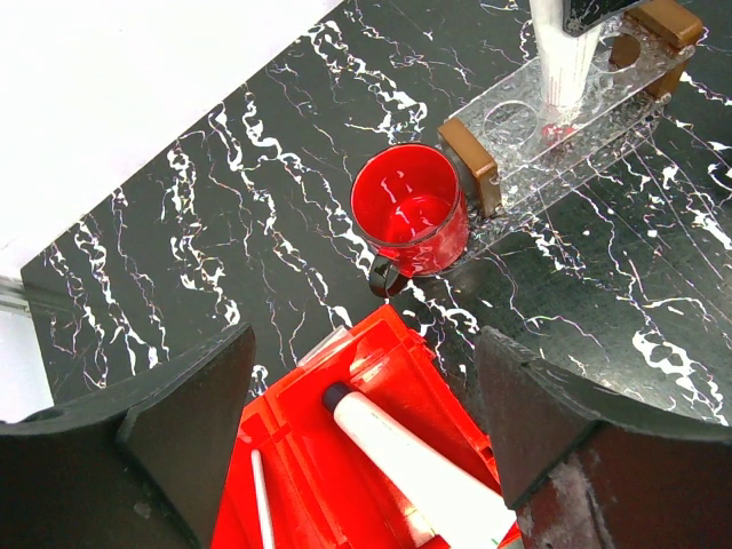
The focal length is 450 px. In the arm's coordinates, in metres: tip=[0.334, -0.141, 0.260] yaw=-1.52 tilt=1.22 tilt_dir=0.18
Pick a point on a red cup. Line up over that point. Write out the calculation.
Red cup: at (407, 199)
Spot straight below the gripper: (451, 391)
Offset right in the image ≈ -0.035 m
Offset up in the image ≈ 0.175 m
Image right, in the arm's axes = (cos(yaw), sin(yaw)) = (cos(-1.52), sin(-1.52)) = (0.051, -0.999)
Image up, in the arm's axes = (-sin(yaw), cos(yaw)) = (0.999, 0.051)
Move = offset right × image right + offset up × image up = -0.035 × (0.051, -0.999) + 0.175 × (0.999, 0.051) = (0.173, 0.044) m
New position = tip + move = (0.334, -0.141) + (0.173, 0.044) = (0.507, -0.097) m
Length of the move = √(0.173² + 0.044²) = 0.179 m
Lined up to begin with (within 0.02 m)? 0.179 ≥ 0.02, so no
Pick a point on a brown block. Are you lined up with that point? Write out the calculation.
Brown block: at (478, 160)
Spot straight below the gripper: (451, 391)
Offset right in the image ≈ 0.034 m
Offset up in the image ≈ 0.165 m
Image right, in the arm's axes = (cos(yaw), sin(yaw)) = (cos(-1.52), sin(-1.52)) = (0.051, -0.999)
Image up, in the arm's axes = (-sin(yaw), cos(yaw)) = (0.999, 0.051)
Move = offset right × image right + offset up × image up = 0.034 × (0.051, -0.999) + 0.165 × (0.999, 0.051) = (0.167, -0.026) m
New position = tip + move = (0.334, -0.141) + (0.167, -0.026) = (0.501, -0.167) m
Length of the move = √(0.167² + (-0.026)²) = 0.169 m
Lined up (within 0.02 m)? 0.169 ≥ 0.02, so no
